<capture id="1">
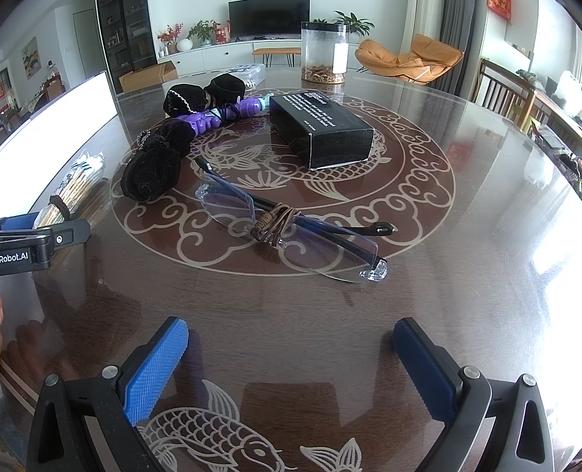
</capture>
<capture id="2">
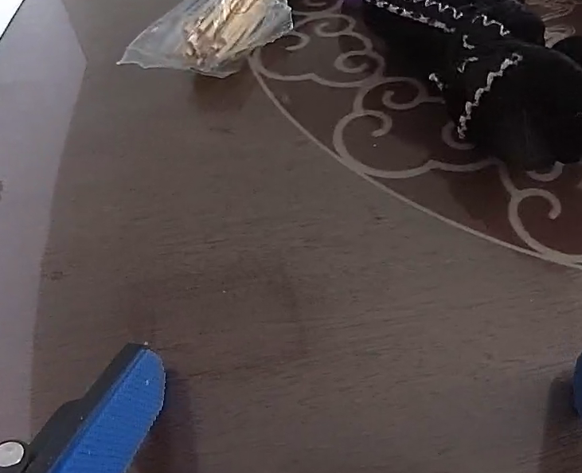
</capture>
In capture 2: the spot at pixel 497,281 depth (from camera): 12 cm
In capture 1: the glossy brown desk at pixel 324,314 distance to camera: 12 cm
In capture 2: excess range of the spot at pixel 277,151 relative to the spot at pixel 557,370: 5 cm
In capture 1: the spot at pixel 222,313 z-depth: 12 cm
